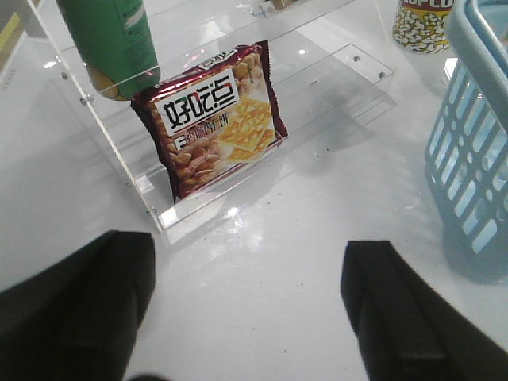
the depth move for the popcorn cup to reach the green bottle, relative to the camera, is closer
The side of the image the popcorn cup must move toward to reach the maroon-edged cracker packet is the left.
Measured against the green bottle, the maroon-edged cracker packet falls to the right in the image.
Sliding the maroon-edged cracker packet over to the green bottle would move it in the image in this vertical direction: up.
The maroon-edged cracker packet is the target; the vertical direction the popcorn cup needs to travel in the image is down.
